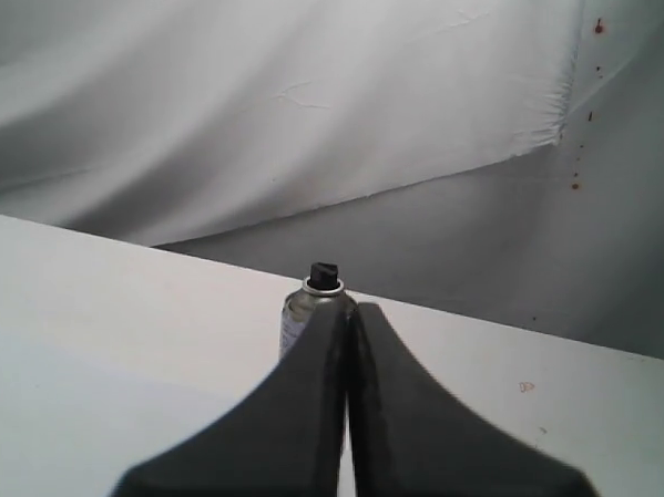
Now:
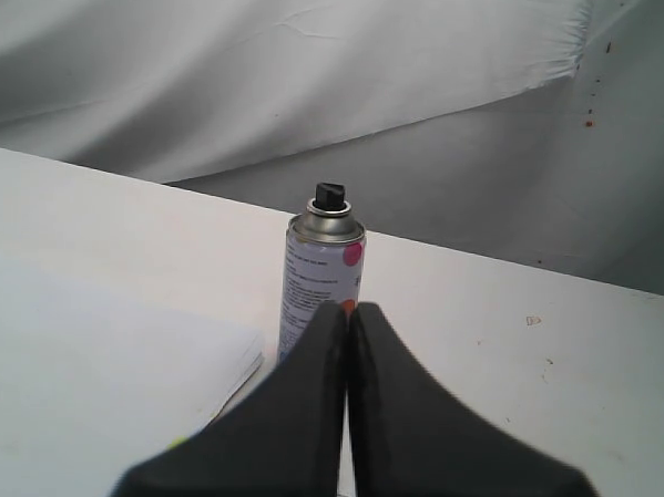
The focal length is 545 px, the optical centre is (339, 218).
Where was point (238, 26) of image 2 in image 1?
[238, 96]
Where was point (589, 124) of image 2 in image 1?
[575, 187]
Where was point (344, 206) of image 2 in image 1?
[337, 285]
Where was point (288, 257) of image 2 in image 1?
[284, 334]
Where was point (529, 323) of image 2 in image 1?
[522, 390]
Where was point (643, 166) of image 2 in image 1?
[630, 228]
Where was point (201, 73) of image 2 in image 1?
[201, 140]
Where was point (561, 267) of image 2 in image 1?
[556, 327]
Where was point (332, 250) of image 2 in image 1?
hidden
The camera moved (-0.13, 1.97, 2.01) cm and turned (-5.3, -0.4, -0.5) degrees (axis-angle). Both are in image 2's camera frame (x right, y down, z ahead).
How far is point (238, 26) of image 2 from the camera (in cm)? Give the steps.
Same point in image 1: (238, 96)
Lens distortion: small
Corrected for the turn = (238, 96) rotated by (5.3, 0.4, 0.5) degrees = (241, 41)
Disparity in y = 41 - 26 = 15 px
Pixels from centre = 41 - 218 = -177 px
Depth = (focal length · move down - pixels from centre · move ahead) / disparity = (545 · 1.97 - (-177) · 2.01) / 15 = (1073.65 - (-355.77)) / 15 = 1429.42 / 15 = 95.3 cm
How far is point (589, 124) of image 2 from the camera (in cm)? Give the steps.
Same point in image 1: (575, 187)
Lens distortion: small
Corrected for the turn = (575, 187) rotated by (5.3, 0.4, 0.5) degrees = (582, 138)
Disparity in y = 138 - 124 = 14 px
Pixels from centre = 138 - 218 = -80 px
Depth = (focal length · move down - pixels from centre · move ahead) / disparity = (545 · 1.97 - (-80) · 2.01) / 14 = (1073.65 - (-160.8)) / 14 = 1234.45 / 14 = 88.2 cm
